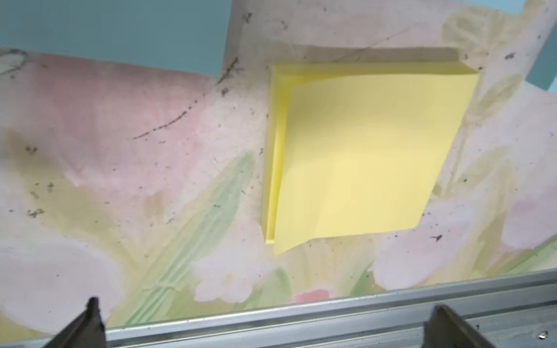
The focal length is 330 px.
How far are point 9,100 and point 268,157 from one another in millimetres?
89

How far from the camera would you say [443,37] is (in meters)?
0.12

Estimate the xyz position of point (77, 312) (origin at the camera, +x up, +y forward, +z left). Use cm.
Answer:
(-6.4, 16.6, 10.0)

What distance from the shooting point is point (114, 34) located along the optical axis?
0.09 m

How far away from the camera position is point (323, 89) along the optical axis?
0.11 meters

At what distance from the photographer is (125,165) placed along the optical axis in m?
0.12

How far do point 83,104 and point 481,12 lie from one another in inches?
5.69

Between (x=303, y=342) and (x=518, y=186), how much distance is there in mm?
159

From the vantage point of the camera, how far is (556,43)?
0.423ft

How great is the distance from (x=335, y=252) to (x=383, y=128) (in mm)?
81

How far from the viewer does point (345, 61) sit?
0.12 m

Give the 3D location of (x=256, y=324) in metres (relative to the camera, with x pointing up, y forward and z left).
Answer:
(-0.085, 0.211, 0.014)

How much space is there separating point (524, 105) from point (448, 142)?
47mm

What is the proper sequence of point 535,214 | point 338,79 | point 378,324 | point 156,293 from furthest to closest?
point 378,324 > point 535,214 > point 156,293 > point 338,79

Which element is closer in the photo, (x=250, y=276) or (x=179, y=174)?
(x=179, y=174)

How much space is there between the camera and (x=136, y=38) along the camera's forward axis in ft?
0.29

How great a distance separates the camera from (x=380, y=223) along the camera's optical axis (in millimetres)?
159

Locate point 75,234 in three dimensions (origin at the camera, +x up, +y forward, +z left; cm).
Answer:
(-2.3, 13.7, 8.6)

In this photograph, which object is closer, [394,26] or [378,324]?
[394,26]

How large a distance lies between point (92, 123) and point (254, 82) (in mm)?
58

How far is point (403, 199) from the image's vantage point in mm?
153

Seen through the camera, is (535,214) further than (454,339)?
Yes

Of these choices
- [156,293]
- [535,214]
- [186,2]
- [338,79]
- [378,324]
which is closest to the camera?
[186,2]
